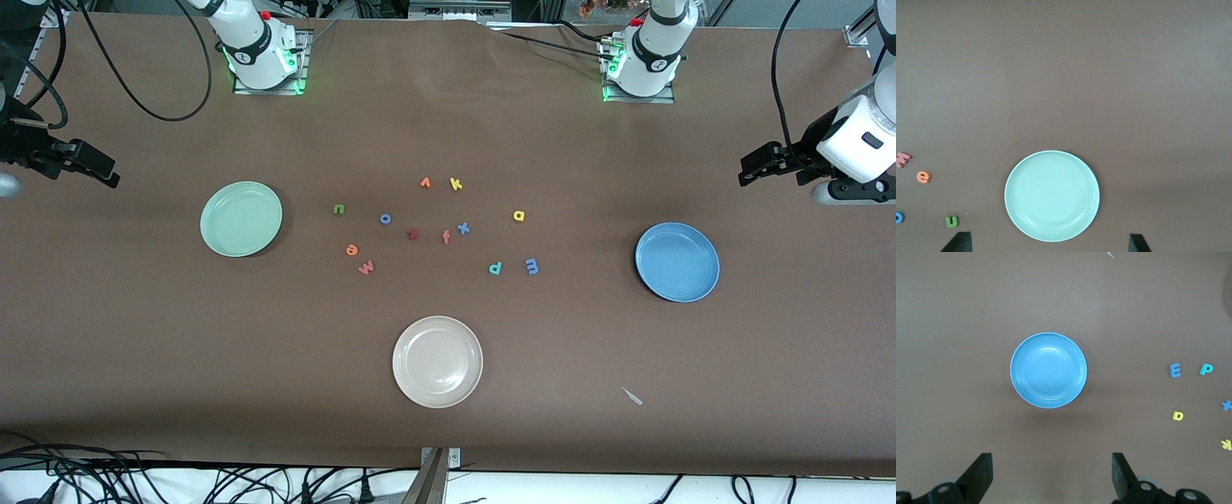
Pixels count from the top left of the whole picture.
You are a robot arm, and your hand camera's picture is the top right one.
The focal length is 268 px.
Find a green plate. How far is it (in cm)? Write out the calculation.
Location: (1051, 195)
Edge pixels: (1004, 196), (1099, 196)
Size in the image = 1099 - 1004 = 95 px
Real size ≈ 19.8 cm
Distance = focal length × real size / size in the image = 268 × 19.8 / 95 = 55.9 cm
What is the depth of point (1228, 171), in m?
0.573
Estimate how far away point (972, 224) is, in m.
0.587
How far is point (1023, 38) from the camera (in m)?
0.537
